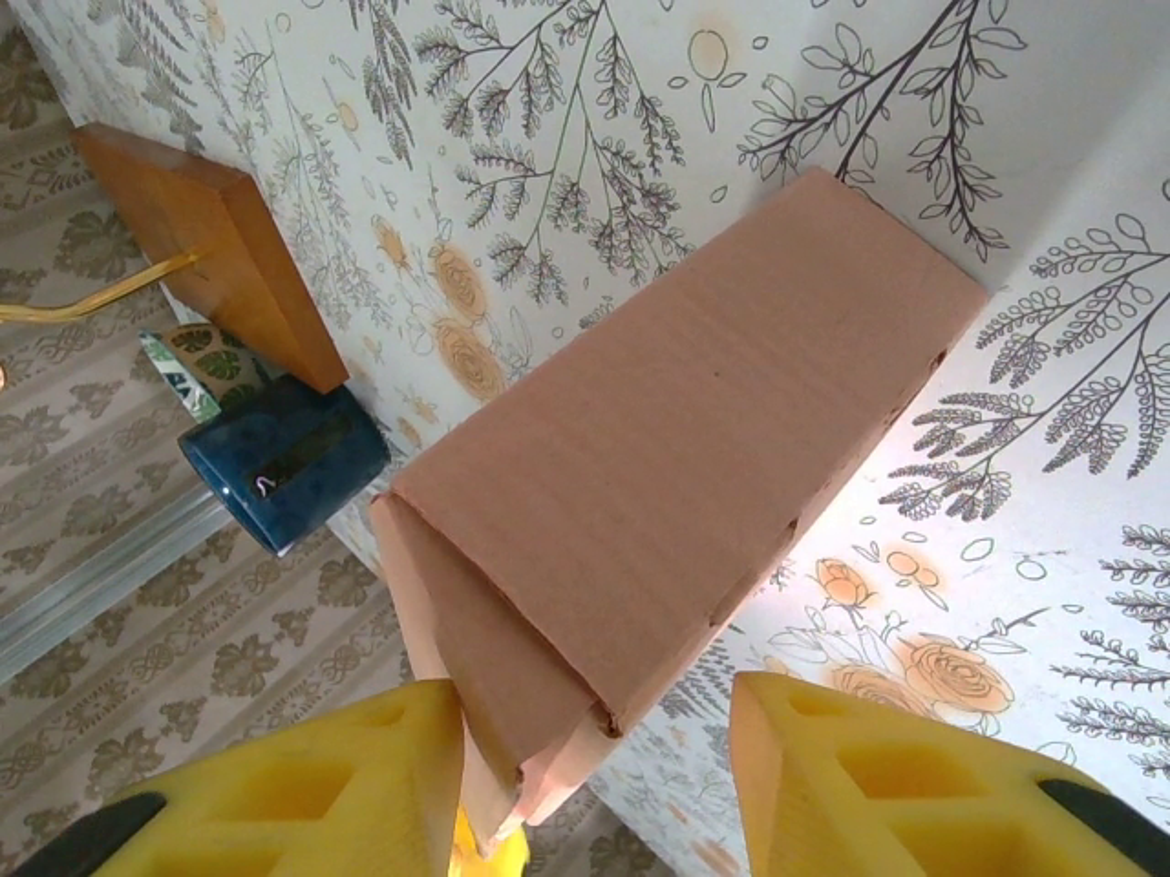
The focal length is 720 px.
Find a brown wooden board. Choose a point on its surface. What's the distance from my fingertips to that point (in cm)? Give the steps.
Where the fingertips would meet: pixel (599, 709), depth ≈ 9.3 cm
Brown wooden board: pixel (180, 201), depth ≈ 36.2 cm
Ahead = object depth − fingertip depth = 36.2 − 9.3 = 26.9 cm
Right of the fingertips ≈ -21.1 cm
Down from the fingertips ≈ -15.6 cm
Total distance = √(ahead² + right² + down²) = √(26.9² + (-21.1)² + (-15.6)²) = 37.6 cm
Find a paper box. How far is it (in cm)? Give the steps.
Pixel: (582, 534)
Opposite edges: (528, 376), (755, 586)
Apparent size = √((755 − 528)² + (586 − 376)²) = 309 px
Real size ≈ 3.8 cm
Depth = focal length × real size / apparent size = 720 × 3.8 / 309 = 8.9 cm
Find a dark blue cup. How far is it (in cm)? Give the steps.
Pixel: (289, 452)
Opposite edges: (249, 400), (335, 512)
Apparent size = √((335 − 249)² + (512 − 400)²) = 141 px
Real size ≈ 7.9 cm
Depth = focal length × real size / apparent size = 720 × 7.9 / 141 = 40.3 cm
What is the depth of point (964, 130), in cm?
11.3
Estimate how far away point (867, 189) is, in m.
0.130
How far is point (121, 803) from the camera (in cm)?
6.3
